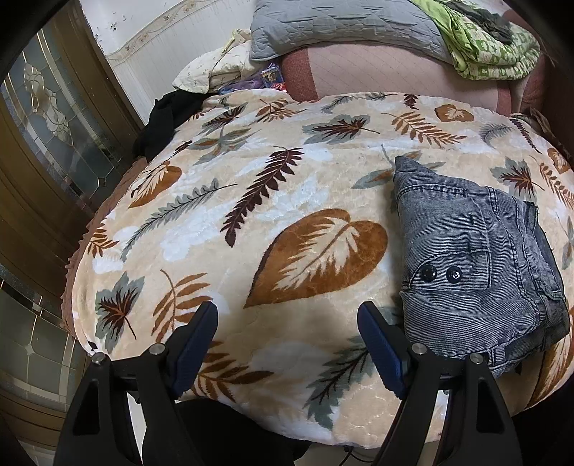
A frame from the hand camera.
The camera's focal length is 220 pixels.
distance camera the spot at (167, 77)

73.9 cm

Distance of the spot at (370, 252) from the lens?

22.4 cm

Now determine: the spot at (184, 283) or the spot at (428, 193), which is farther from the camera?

The spot at (184, 283)

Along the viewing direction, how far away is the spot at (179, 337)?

8.1 cm

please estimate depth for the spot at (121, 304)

26.1 cm

